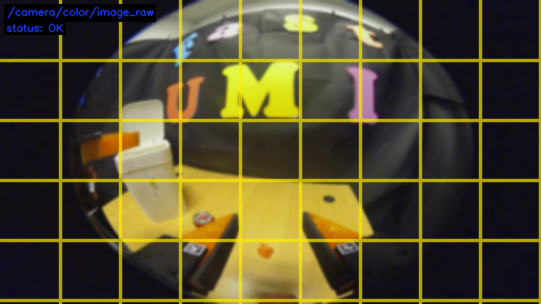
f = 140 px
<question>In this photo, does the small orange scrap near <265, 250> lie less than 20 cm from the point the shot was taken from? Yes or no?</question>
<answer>no</answer>
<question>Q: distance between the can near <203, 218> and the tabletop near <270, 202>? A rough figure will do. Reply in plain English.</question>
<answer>Close to 29 cm.</answer>
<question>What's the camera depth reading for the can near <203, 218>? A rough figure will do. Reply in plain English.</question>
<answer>That's 27 cm.</answer>
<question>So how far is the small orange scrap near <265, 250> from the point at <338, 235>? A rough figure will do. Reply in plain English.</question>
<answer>About 31 cm, straight-line.</answer>
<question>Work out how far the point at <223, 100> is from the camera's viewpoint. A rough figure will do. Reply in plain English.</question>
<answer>Around 55 cm.</answer>
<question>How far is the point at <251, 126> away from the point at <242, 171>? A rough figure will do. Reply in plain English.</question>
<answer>My estimate is 28 cm.</answer>
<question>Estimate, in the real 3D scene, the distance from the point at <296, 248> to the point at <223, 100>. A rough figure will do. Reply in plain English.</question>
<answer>70 cm or so.</answer>
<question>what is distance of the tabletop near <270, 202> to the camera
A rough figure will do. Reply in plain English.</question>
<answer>It's 51 cm away.</answer>
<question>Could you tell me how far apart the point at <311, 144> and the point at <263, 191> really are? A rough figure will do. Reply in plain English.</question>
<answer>That's roughly 31 cm.</answer>
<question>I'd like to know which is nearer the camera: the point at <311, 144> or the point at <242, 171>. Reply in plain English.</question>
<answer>The point at <311, 144> is the nearer one.</answer>
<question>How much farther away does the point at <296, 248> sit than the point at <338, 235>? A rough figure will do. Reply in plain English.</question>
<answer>Just about 21 cm.</answer>
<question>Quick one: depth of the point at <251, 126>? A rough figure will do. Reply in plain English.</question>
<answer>Roughly 57 cm from the viewpoint.</answer>
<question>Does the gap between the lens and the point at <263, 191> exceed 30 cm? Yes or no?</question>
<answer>yes</answer>
